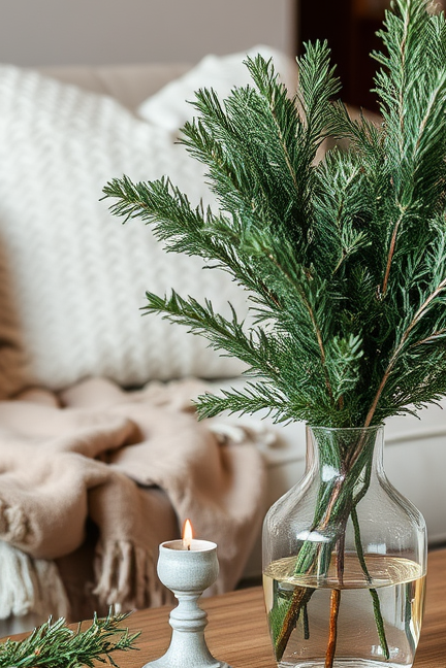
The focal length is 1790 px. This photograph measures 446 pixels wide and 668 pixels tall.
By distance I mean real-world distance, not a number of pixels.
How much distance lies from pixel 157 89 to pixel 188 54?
3.28ft

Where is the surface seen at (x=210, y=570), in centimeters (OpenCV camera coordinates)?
(-1, 16, 121)

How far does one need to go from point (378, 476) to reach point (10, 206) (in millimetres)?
1255

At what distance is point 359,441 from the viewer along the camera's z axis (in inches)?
47.8

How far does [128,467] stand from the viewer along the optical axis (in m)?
2.02

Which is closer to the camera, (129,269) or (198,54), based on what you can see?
(129,269)

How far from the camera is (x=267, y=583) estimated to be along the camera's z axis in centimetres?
125

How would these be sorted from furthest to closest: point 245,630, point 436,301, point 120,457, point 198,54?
point 198,54 > point 120,457 > point 245,630 > point 436,301

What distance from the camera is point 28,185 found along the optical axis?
7.86 feet

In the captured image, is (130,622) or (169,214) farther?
(130,622)

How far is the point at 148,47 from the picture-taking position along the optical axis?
3704mm

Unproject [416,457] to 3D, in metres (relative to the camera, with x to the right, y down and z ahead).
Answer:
(0.24, 0.15, 2.17)

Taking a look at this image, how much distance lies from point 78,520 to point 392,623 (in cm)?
71

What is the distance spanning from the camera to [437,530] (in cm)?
218

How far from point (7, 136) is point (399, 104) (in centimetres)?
129

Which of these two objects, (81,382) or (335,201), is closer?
(335,201)

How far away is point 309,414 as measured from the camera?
1.20 meters

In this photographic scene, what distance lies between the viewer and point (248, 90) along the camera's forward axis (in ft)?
3.97

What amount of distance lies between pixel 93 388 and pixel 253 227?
120 centimetres

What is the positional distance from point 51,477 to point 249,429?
1.10 ft

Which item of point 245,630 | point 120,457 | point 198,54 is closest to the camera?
point 245,630

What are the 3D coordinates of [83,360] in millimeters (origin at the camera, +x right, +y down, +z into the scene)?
(-185, 35, 2385)

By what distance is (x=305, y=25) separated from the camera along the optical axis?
472cm
